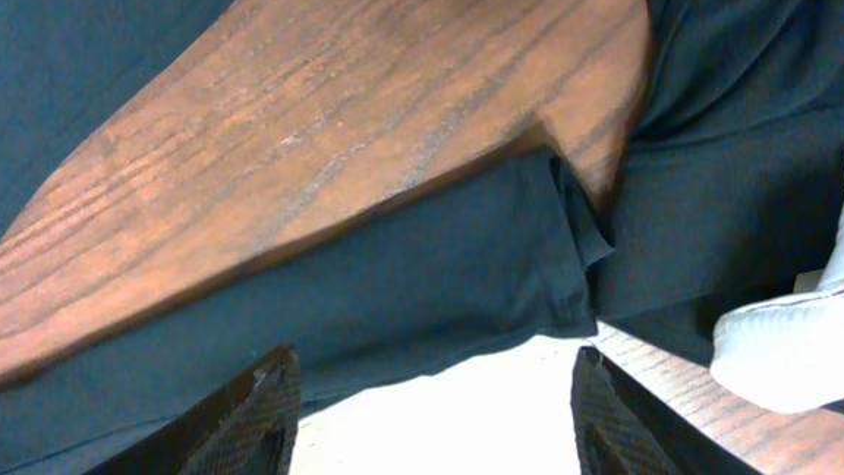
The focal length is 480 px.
Along the approach direction, how far must the gripper still advance to reach the black fabric at (x=91, y=13) (centimetres)? -> 14.5 centimeters
Which side of the fingers is the black garment at (x=781, y=21) on, and how far over (centimetres)? -> 11.4 centimeters to the right
How far is the black garment at (x=781, y=21) beyond where the jaws currently end, along the gripper axis (centimetres)? -> 9.6 centimeters
Which way is the black fabric at (x=91, y=13) from the fingertips, left or right, and how far (centimetres)? -> 14.9 centimeters to the left
